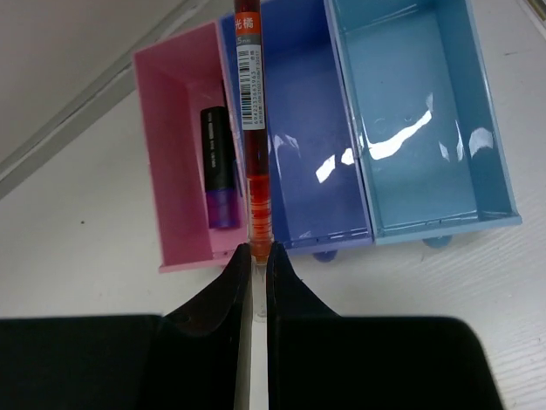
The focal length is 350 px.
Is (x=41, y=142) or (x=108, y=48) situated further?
(x=41, y=142)

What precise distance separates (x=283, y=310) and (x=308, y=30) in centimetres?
23.7

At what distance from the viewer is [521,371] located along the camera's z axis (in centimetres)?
23.2

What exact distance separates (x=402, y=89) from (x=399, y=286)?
0.148 metres

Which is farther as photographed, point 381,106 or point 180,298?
point 180,298

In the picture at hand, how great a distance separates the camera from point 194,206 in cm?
29.3

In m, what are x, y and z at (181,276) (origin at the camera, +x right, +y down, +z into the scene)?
(-0.085, 0.066, 0.322)

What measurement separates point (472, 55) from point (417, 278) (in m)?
0.154

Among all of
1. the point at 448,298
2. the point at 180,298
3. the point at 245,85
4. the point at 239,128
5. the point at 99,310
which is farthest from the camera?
the point at 99,310

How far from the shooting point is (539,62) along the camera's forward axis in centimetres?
23.2

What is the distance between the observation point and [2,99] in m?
0.339

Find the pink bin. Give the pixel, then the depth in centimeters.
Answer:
(170,152), 27.4 centimeters

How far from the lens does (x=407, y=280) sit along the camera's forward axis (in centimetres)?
25.8

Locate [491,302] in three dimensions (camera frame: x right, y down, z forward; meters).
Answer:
(0.154, 0.069, 0.239)

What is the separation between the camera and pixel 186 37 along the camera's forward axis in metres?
0.240

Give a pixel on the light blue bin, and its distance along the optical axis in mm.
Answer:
(414, 107), 253 mm

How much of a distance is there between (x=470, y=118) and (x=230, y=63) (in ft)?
0.522

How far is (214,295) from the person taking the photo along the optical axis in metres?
0.090

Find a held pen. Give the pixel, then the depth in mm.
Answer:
[255, 126], 118 mm

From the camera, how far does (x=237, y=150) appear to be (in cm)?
22.4
